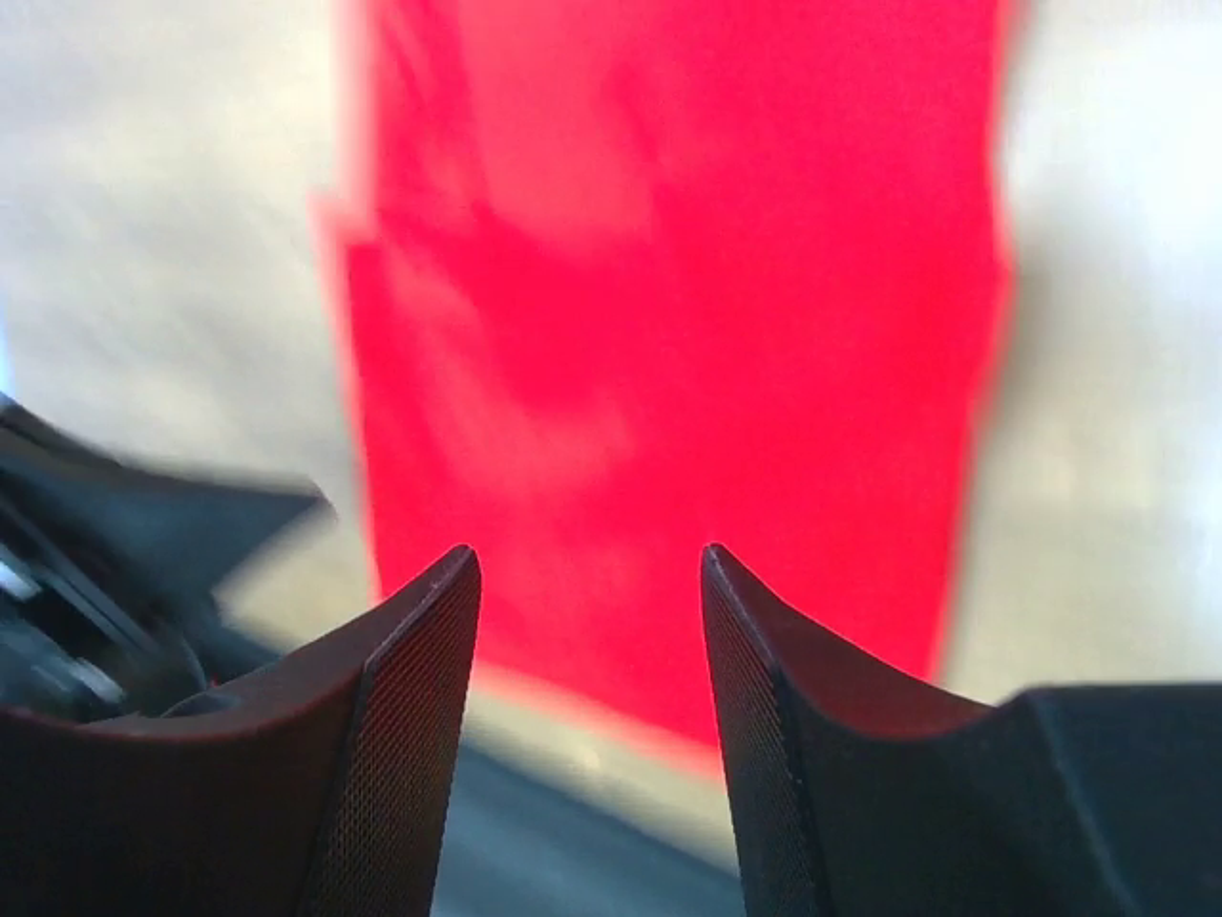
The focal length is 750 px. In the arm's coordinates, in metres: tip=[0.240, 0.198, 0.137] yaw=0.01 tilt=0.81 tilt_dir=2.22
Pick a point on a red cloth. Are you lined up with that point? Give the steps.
Red cloth: at (669, 249)
Where the gripper would land, going straight down: (797, 440)
Gap right in the picture ≈ -0.048 m
Gap up in the picture ≈ 0.062 m
Picture right, in the arm's axes = (cos(yaw), sin(yaw)) = (cos(0.01), sin(0.01)) = (1.000, 0.010)
Picture up, in the arm's axes = (-sin(yaw), cos(yaw)) = (-0.010, 1.000)
Move = gap right × picture right + gap up × picture up = -0.048 × (1.000, 0.010) + 0.062 × (-0.010, 1.000) = (-0.049, 0.062) m
Target = tip + move = (0.240, 0.198) + (-0.049, 0.062) = (0.191, 0.260) m
Distance to move = √((-0.049)² + 0.062²) = 0.079 m
Lined up (within 0.02 m)? 0.079 ≥ 0.02, so no
